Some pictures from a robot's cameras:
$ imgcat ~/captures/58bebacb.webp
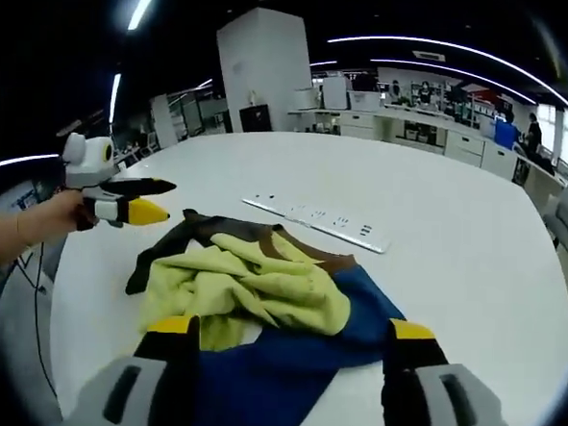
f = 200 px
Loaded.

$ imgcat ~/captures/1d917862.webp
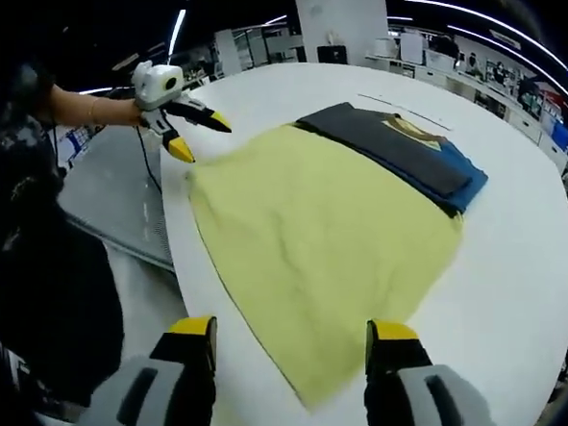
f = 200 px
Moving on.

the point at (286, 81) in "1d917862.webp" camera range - 75 centimetres
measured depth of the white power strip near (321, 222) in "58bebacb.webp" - 32 centimetres
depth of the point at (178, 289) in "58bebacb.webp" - 18 centimetres
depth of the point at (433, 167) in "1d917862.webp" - 23 centimetres
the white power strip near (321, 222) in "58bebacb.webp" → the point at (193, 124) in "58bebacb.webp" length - 640 centimetres
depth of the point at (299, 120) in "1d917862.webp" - 37 centimetres
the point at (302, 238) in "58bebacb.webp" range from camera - 30 centimetres
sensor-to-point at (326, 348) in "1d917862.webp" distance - 12 centimetres
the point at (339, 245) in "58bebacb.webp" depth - 27 centimetres
